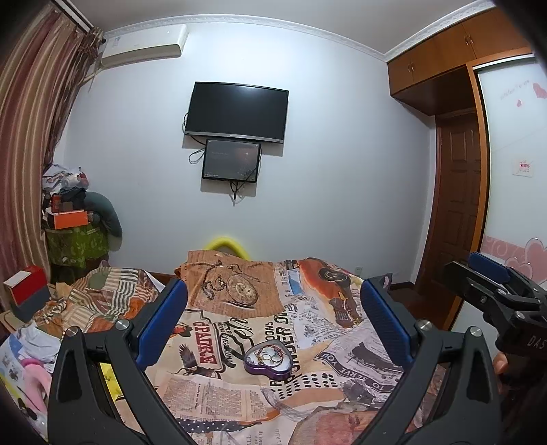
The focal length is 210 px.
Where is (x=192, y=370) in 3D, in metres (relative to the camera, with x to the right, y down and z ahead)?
(-0.162, 0.298, 0.315)

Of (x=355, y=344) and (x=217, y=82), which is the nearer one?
(x=355, y=344)

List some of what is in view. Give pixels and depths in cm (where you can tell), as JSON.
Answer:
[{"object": "purple heart-shaped tin", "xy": [268, 361], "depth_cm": 36.9}, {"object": "orange box", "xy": [69, 219]}, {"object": "TV", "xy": [236, 111], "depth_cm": 137.0}, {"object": "patterned bedspread", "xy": [239, 393], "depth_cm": 28.4}, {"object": "wooden door", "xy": [458, 205]}]

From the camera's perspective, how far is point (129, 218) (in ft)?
4.630

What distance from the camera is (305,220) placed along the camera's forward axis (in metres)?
1.678

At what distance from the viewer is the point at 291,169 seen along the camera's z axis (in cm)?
159.0

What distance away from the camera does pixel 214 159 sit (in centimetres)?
140.2

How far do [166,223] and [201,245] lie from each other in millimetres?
334

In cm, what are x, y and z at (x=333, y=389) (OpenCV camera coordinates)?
(10.8, 30.5, 27.8)

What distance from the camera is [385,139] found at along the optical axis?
1.694 meters

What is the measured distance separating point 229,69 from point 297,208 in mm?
1293

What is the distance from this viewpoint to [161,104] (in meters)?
1.311

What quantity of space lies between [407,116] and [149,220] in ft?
8.690

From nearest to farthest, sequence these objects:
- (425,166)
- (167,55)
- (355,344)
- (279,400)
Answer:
(279,400), (355,344), (167,55), (425,166)

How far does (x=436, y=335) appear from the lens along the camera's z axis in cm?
5.7

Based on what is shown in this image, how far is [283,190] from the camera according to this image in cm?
160.7

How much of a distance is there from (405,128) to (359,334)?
2.105 metres

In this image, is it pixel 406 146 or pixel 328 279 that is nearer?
pixel 328 279
